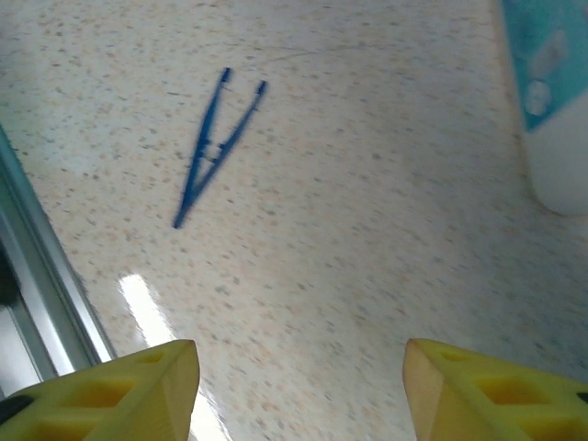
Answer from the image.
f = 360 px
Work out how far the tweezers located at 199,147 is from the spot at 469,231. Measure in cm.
Roughly 17.3 centimeters.
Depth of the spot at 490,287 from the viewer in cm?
Roughly 21.1 centimeters.
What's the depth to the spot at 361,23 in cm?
Roughly 24.2 centimeters.
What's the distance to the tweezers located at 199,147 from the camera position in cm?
Roughly 22.4 centimeters.
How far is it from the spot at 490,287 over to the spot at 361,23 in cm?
Roughly 19.0 centimeters.
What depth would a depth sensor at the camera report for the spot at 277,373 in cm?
Roughly 20.0 centimeters.
